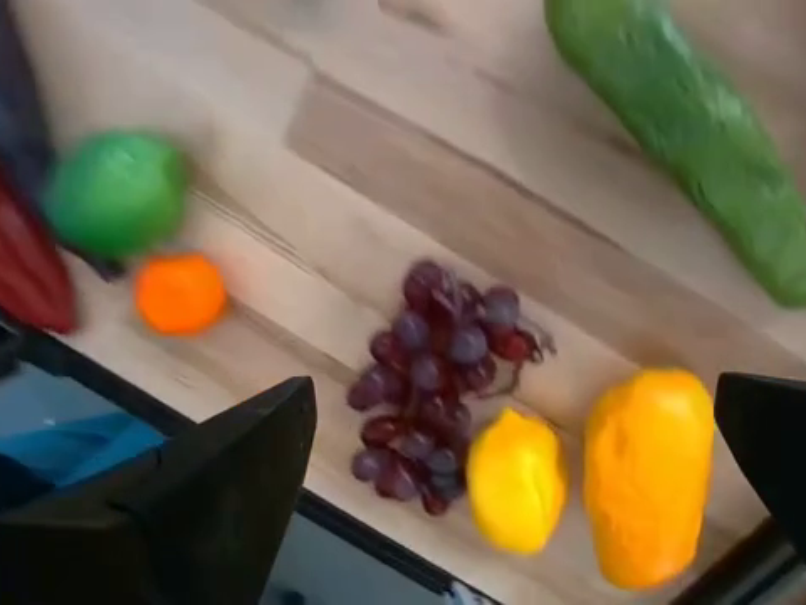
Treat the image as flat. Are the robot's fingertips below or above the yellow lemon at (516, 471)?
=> In the image, the robot's fingertips are above the yellow lemon at (516, 471).
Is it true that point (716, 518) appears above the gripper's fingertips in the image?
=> Nope.
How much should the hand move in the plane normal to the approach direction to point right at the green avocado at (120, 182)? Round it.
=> It's 0.16 m to the left and 0.02 m up in the gripper's frame.
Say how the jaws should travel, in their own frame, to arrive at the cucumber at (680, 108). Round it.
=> The fingertips will meet the cucumber at (680, 108) after a gripper-frame move of 0.06 m to the right, 0.05 m up and 0.11 m forward.
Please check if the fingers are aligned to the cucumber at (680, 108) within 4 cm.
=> Nope.
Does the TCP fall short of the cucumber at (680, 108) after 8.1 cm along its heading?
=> Yep.
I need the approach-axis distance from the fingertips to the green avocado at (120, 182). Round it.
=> That'd be 0.14 m.
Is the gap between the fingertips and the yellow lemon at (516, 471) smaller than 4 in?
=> Nope.
